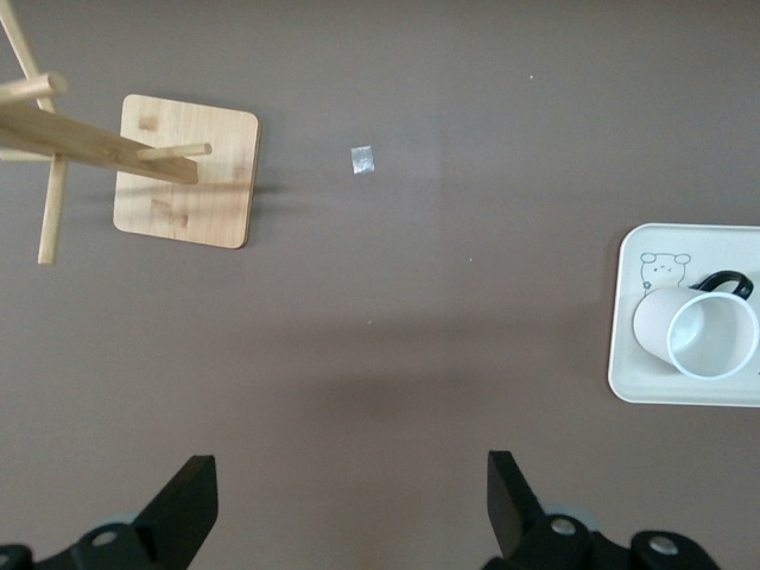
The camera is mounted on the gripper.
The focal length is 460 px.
> The wooden peg at 202,149 — how much sideways and how much up or down to line up?
Move 5.9 inches left and 6.5 inches up.
> What's the depth of the wooden peg at 202,149 in this frame?
Around 15.9 inches.
